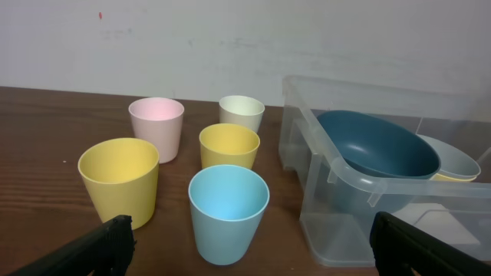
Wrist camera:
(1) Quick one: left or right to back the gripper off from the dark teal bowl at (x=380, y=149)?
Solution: left
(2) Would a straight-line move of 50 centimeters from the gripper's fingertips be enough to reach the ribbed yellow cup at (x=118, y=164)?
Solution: yes
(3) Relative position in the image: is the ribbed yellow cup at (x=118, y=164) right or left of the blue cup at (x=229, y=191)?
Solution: left
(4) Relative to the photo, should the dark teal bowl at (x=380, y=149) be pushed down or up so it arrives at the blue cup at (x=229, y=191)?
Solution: down
